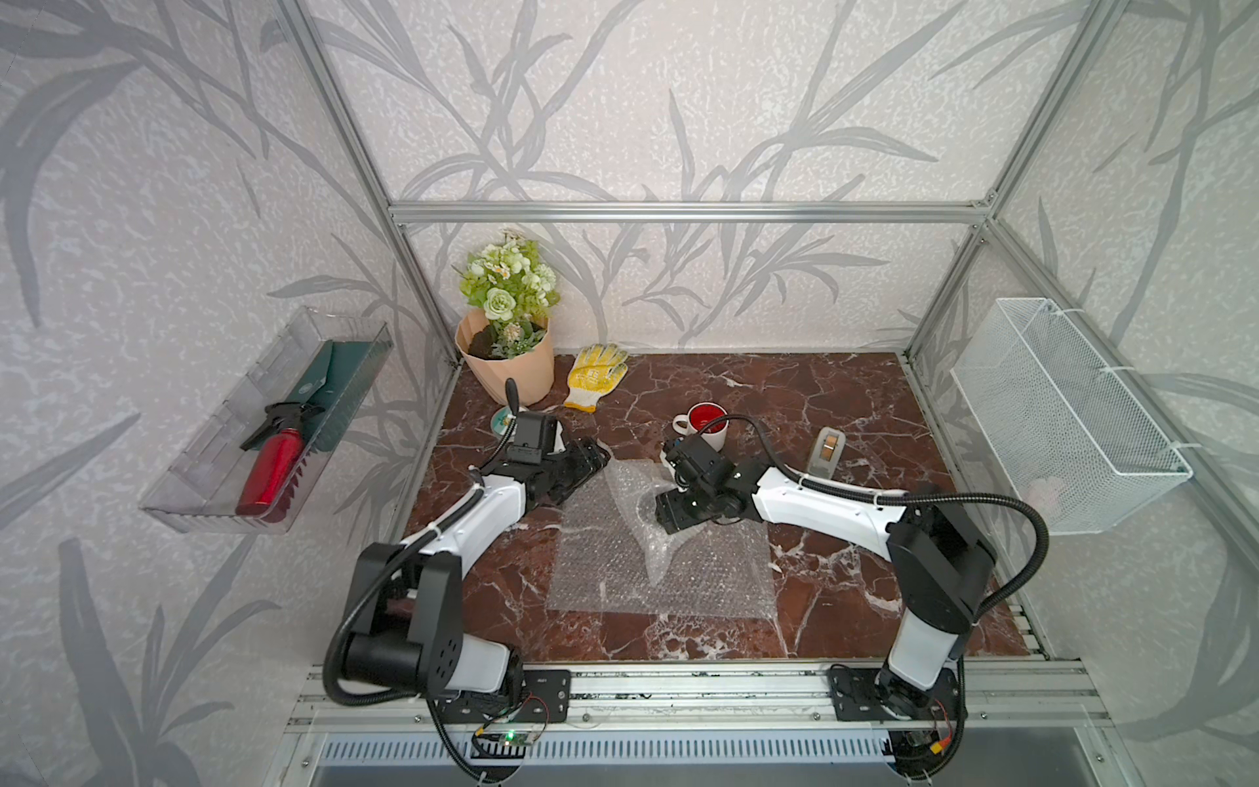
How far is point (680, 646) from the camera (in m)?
0.802
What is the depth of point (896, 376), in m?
1.192
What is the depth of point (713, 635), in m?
0.814
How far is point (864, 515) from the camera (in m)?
0.511
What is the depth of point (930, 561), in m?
0.461
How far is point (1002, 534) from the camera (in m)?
0.963
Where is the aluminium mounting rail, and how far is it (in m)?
(583, 697), 0.758 m
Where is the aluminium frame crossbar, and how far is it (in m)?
(402, 213), 0.951 m
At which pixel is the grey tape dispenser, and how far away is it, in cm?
(827, 447), 99.5 cm
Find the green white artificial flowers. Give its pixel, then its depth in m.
(509, 279), 0.961 m
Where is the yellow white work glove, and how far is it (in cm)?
(597, 369), 118.6 cm
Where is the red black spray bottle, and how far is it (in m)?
(276, 450), 0.617 m
